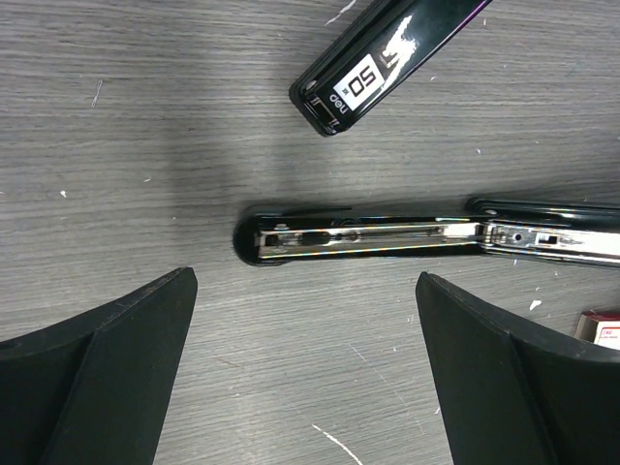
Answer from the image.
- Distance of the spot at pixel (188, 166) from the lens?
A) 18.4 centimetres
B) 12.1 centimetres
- A
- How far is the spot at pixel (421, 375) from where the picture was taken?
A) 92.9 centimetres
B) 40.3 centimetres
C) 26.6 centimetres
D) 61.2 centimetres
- C
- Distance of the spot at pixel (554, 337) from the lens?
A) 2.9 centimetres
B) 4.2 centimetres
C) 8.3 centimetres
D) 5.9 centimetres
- C
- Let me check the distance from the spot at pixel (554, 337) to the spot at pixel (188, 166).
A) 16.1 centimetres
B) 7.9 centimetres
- A
